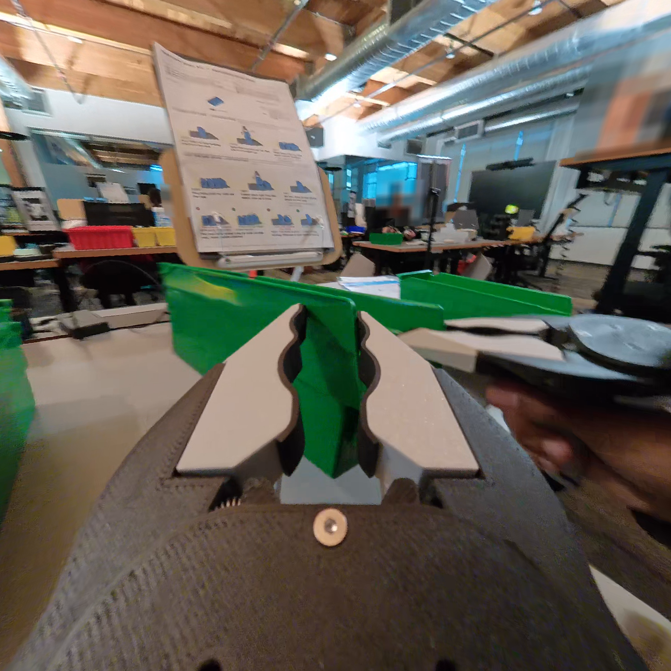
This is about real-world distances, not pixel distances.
How far is the spot at pixel [105, 327] away from the spot at pixel [66, 483]?
40.8 centimeters
Check if the spot at pixel [66, 483] is closer to camera than the instruction sheet @ [242, 156]. (yes/no)
yes
what is distance between the spot at pixel [331, 375] and the instruction sheet @ [242, 156]
59.7 centimeters
